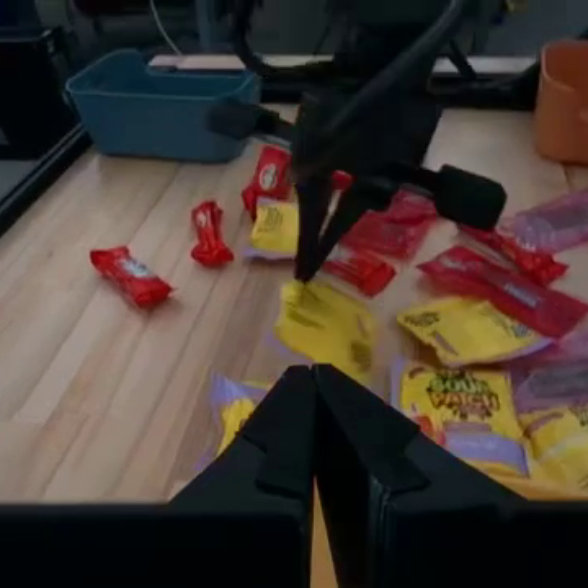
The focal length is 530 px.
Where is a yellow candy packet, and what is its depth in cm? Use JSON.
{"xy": [276, 226], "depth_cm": 45.9}
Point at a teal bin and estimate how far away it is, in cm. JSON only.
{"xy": [142, 106], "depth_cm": 53.8}
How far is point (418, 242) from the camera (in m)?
0.45
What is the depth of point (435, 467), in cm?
6.4
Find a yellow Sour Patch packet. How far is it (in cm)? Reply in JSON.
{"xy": [324, 325], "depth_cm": 35.3}
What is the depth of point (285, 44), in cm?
337.8
